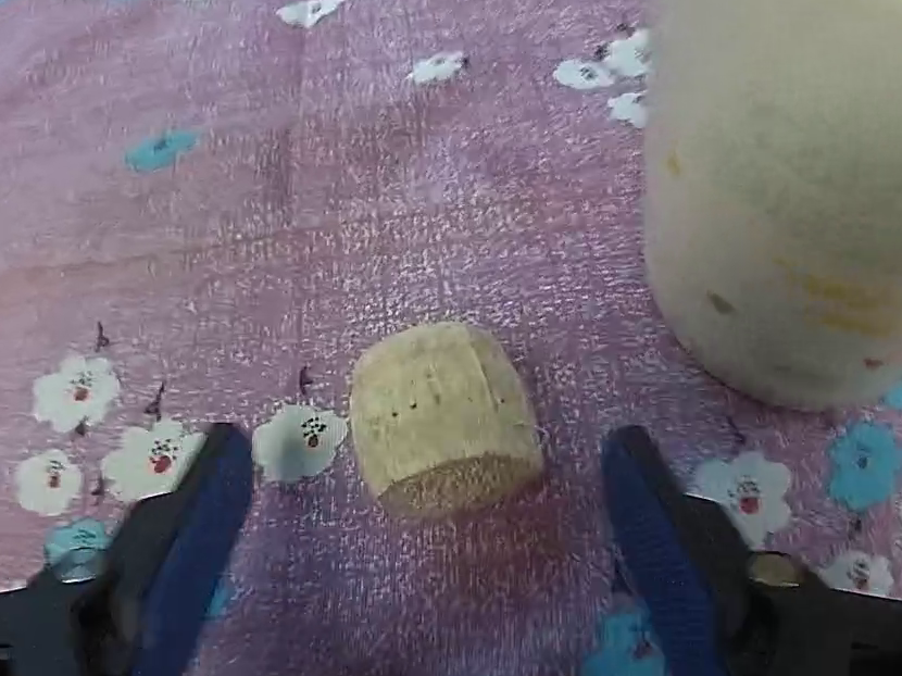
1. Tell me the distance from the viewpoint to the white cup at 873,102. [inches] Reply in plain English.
The white cup at 873,102 lies at roughly 2.5in from the camera.
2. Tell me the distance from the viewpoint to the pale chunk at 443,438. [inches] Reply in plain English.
The pale chunk at 443,438 lies at roughly 4.2in from the camera.
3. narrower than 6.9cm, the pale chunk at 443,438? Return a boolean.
True
